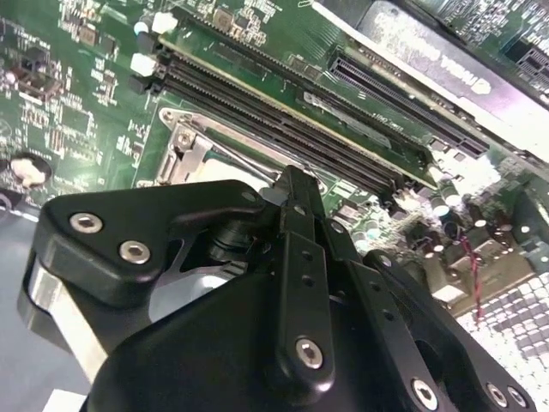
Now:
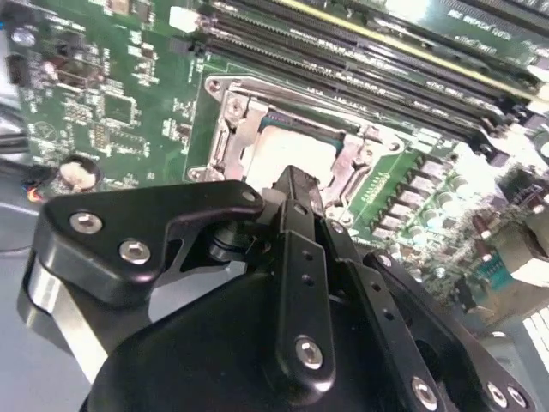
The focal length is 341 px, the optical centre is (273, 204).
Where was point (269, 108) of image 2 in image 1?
[213, 145]
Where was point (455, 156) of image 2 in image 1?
[369, 204]
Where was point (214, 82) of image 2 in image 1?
[168, 113]
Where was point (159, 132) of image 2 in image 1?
[113, 145]
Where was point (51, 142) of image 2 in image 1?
[4, 137]
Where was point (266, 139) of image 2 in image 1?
[209, 169]
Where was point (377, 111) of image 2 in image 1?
[306, 160]
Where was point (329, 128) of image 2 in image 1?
[264, 168]
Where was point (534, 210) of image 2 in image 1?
[427, 256]
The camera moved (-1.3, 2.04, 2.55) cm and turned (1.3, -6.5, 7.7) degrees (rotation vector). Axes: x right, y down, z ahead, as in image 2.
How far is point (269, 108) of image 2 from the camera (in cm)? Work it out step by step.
Same point in image 1: (213, 145)
Lens distortion: small
Without the rotation = (213, 145) rotated by (-1.3, 6.5, -7.7) degrees = (246, 160)
Disparity in y = 160 - 108 = 52 px
Pixels from centre = 160 - 204 = -44 px
Depth = (focal length * move down - pixels from centre * move ahead) / disparity = (341 * 2.04 - (-44) * 2.55) / 52 = (695.64 - (-112.2)) / 52 = 807.84 / 52 = 15.5 cm
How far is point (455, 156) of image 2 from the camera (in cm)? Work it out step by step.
Same point in image 1: (369, 204)
Lens distortion: small
Without the rotation = (369, 204) rotated by (-1.3, 6.5, -7.7) degrees = (412, 196)
Disparity in x = 412 - 455 = -43 px
Pixels from centre = 412 - 273 = 139 px
Depth = (focal length * move right - pixels from centre * move ahead) / disparity = (341 * (-1.3) - 139 * 2.55) / (-43) = (-443.3 - 354.45) / (-43) = -797.75 / (-43) = 18.6 cm
